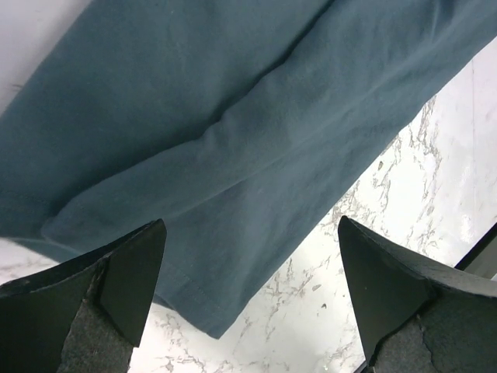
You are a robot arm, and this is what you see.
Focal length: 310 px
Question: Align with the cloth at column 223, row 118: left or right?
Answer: left

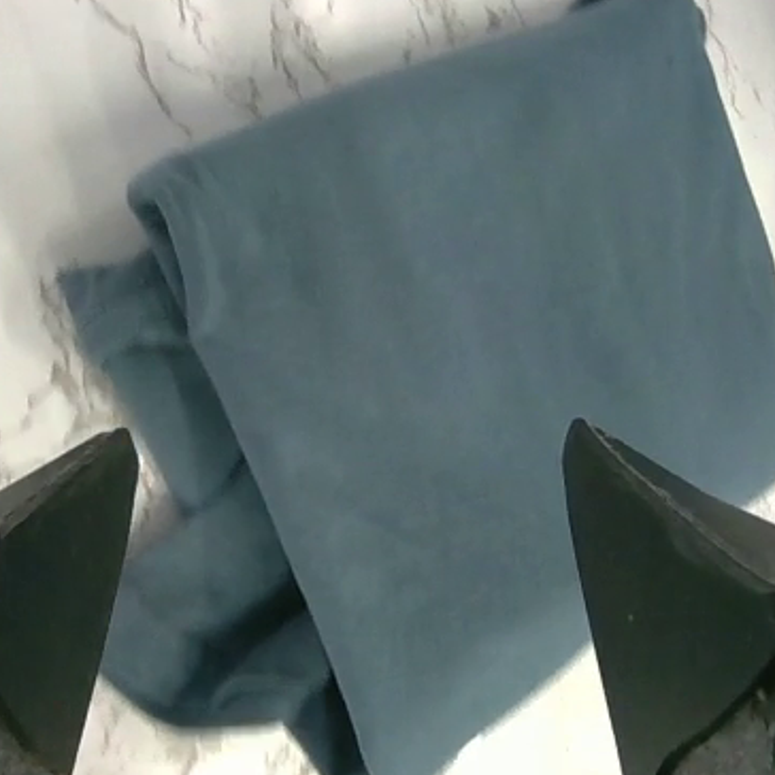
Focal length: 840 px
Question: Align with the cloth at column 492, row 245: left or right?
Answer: right

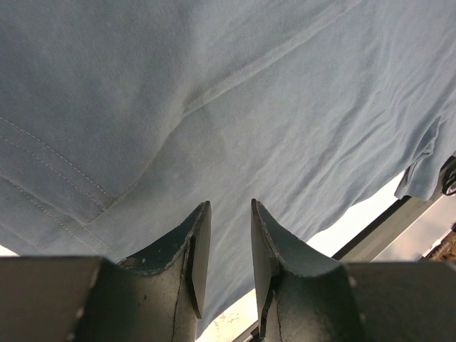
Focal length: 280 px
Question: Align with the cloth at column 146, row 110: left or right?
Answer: left

